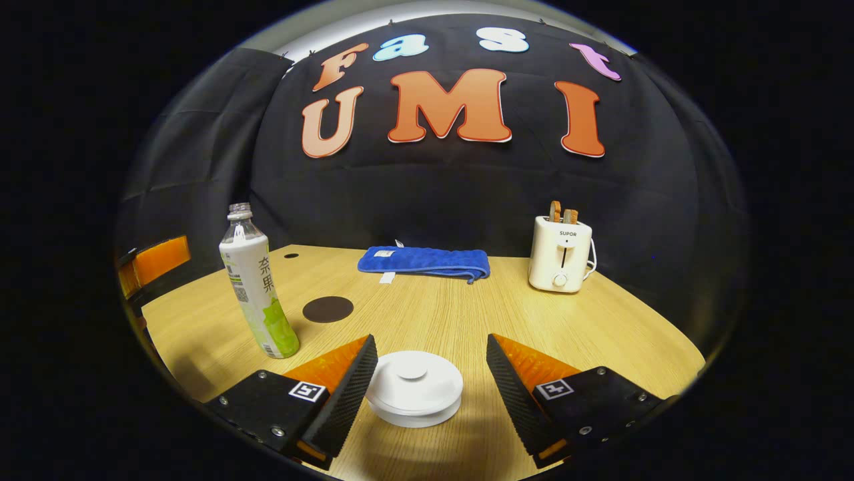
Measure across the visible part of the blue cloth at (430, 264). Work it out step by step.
Real span ≈ 34.5 cm
Edge pixels: (358, 262), (489, 267)
Apparent span = √((489 − 358)² + (267 − 262)²) = 131 px
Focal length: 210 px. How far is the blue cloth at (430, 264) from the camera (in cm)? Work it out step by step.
Distance from the camera = focal length × real span / apparent span = 210 × 34.5 / 131 = 55.3 cm
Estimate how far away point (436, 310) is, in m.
0.351
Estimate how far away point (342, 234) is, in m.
0.748
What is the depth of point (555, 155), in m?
0.496
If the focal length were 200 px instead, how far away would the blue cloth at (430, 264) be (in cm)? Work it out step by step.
Distance from the camera = focal length × real span / apparent span = 200 × 34.5 / 131 = 52.7 cm
